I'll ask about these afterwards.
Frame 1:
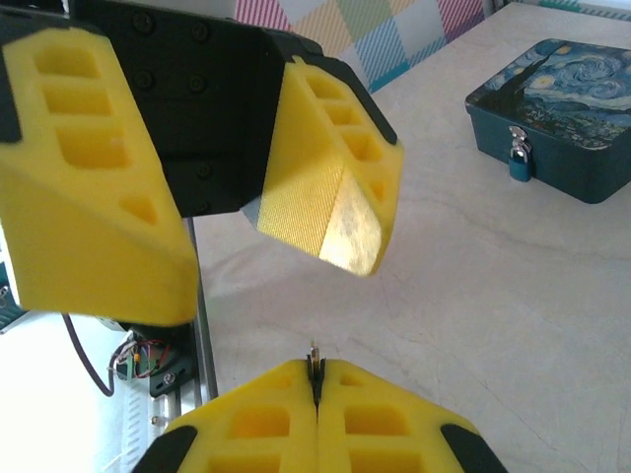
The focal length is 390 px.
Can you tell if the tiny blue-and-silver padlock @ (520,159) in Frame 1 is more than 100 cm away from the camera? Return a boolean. false
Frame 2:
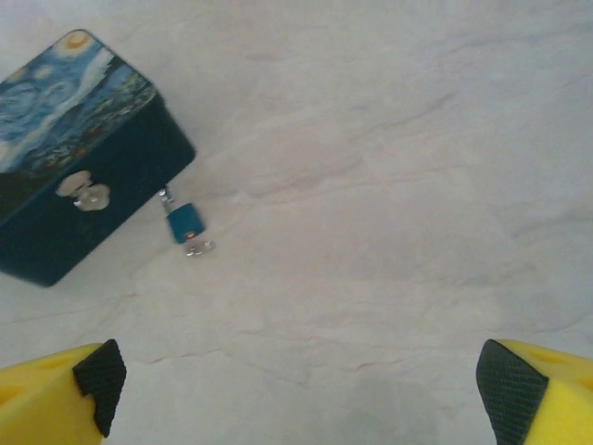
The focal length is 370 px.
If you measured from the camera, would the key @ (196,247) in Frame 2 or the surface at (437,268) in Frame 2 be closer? the surface at (437,268) in Frame 2
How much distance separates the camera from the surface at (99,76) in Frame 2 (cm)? 27.0 cm
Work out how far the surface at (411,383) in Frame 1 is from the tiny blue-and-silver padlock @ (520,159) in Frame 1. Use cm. 26.9 cm
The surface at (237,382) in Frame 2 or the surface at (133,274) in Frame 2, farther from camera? the surface at (133,274) in Frame 2
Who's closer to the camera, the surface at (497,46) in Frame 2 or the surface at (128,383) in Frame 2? the surface at (128,383) in Frame 2
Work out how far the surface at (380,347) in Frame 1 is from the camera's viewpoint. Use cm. 39.2 cm
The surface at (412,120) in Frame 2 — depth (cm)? 29.3 cm
